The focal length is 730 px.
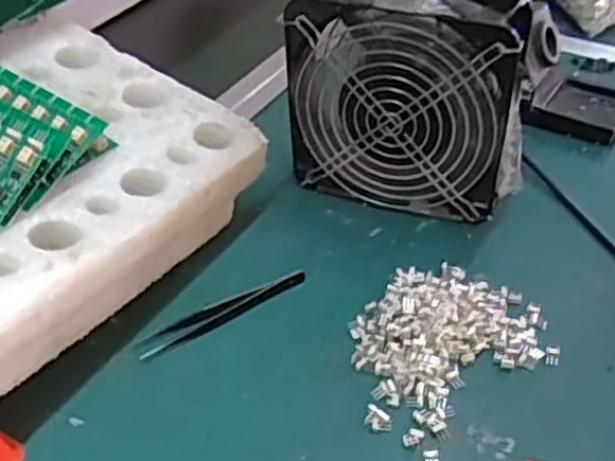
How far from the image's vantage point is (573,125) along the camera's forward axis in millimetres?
600

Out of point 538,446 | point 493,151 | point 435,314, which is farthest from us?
point 493,151

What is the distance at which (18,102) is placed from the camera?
43.0 cm

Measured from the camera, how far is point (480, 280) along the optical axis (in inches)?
18.78

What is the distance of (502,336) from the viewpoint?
43.7 cm

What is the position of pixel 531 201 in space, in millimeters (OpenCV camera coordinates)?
(164, -20, 531)

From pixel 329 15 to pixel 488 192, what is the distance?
0.159m

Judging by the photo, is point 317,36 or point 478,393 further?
point 317,36

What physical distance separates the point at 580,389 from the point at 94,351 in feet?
0.961

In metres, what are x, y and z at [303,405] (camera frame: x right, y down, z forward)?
(-0.002, 0.100, 0.410)

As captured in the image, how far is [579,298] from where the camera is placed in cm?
46.3

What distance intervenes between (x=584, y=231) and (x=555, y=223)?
0.021 meters

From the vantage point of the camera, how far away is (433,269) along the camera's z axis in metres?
0.481

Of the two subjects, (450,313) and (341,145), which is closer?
(450,313)

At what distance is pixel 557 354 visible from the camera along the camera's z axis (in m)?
0.428

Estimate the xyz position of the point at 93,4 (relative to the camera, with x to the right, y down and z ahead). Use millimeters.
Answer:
(-220, -232, 785)

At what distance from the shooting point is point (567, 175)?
56.3 cm

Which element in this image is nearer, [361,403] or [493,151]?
[361,403]

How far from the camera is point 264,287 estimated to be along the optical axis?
1.568 ft

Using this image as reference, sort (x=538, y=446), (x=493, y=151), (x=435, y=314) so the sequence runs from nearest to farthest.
(x=538, y=446), (x=435, y=314), (x=493, y=151)

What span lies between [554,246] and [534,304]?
2.50 inches

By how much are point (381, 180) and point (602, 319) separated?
17.7 centimetres
